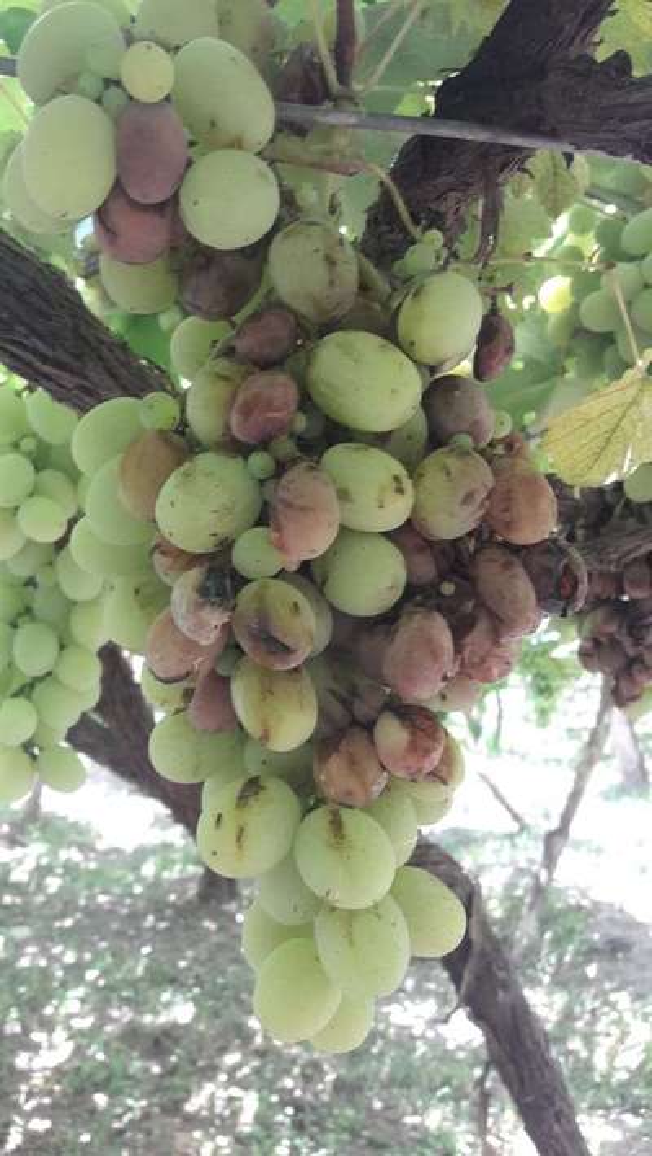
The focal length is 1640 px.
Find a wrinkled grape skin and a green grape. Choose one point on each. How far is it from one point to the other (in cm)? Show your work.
Wrinkled grape skin: pixel (150, 152), depth: about 32.9 cm
Green grape: pixel (69, 158), depth: about 32.8 cm
Gap across the image: about 1.6 cm
Depth gap = 32.9 - 32.8 = 0.1 cm
Total distance = sqrt(gap across the image^2 + depth gap^2) = sqrt(1.6^2 + 0.1^2) = 1.6 cm
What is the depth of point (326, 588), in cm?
34.9
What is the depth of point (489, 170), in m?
0.385
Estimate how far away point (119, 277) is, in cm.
36.8
